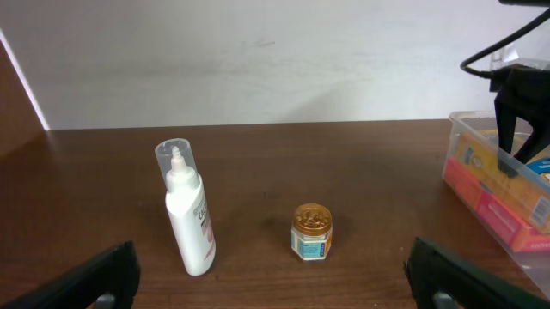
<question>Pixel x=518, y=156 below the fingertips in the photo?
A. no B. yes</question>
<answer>A.</answer>
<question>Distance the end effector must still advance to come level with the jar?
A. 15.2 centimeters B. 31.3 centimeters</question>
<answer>A.</answer>
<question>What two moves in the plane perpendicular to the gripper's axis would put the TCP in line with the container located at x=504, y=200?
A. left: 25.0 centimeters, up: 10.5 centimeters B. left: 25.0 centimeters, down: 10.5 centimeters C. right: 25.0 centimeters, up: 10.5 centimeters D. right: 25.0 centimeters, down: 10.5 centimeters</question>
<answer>D.</answer>
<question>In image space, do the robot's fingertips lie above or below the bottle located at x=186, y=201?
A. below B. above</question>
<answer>A.</answer>
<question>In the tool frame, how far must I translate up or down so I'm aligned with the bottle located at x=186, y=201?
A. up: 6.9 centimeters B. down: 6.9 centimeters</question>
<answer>B.</answer>
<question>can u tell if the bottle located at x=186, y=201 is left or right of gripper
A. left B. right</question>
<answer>A.</answer>
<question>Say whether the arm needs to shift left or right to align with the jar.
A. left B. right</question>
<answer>B.</answer>
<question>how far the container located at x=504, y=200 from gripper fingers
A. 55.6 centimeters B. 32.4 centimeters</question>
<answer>B.</answer>
